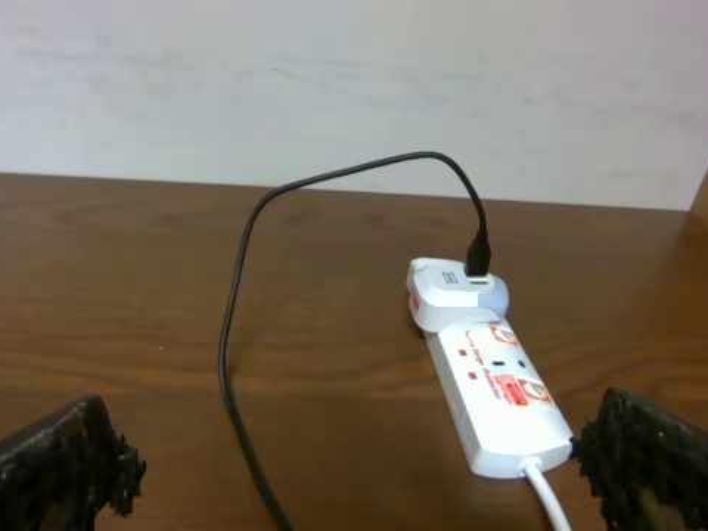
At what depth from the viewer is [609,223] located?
614 mm

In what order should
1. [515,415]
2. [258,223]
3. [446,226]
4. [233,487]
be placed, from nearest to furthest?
[233,487] < [515,415] < [258,223] < [446,226]

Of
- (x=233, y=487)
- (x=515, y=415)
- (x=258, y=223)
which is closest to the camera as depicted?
(x=233, y=487)

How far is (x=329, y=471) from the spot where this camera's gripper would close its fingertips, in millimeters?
196

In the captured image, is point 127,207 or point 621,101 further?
point 621,101

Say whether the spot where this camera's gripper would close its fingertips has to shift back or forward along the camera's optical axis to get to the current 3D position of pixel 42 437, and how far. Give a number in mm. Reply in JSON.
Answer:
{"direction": "back", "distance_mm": 19}

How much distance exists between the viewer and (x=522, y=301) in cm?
44.2

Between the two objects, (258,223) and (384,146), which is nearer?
(258,223)

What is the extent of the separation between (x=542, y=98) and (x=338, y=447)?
497 mm

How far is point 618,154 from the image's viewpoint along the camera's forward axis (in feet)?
2.08

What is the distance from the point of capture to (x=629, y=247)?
561mm

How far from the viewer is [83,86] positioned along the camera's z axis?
0.53 meters

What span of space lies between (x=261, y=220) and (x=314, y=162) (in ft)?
0.40

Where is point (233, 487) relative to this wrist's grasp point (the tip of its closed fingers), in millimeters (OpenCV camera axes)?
(-63, 86, 163)

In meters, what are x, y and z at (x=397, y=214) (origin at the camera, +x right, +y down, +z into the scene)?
(0.052, -0.061, 0.576)

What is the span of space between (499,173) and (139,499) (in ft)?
1.80

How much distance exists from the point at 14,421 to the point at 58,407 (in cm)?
2.3

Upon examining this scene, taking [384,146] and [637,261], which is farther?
[384,146]

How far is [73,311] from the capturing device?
1.212 ft

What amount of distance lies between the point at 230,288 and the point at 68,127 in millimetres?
328

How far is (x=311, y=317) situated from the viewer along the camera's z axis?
392 mm

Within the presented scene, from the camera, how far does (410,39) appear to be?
0.54m

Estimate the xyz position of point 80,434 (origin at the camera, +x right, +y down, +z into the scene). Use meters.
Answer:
(-0.047, 0.029, 0.081)

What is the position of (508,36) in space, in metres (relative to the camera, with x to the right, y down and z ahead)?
(0.176, -0.263, 0.547)

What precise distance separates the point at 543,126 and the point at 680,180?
0.743 ft

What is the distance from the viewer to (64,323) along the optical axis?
35.7 centimetres

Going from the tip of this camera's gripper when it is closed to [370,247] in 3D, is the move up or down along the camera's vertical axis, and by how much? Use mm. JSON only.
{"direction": "up", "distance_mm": 54}
